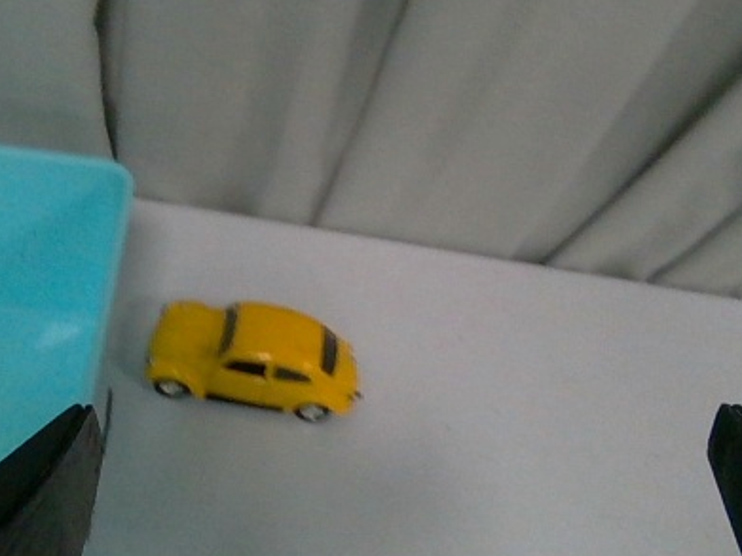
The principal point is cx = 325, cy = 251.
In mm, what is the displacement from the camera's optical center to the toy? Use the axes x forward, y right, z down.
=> (355, -34, 48)
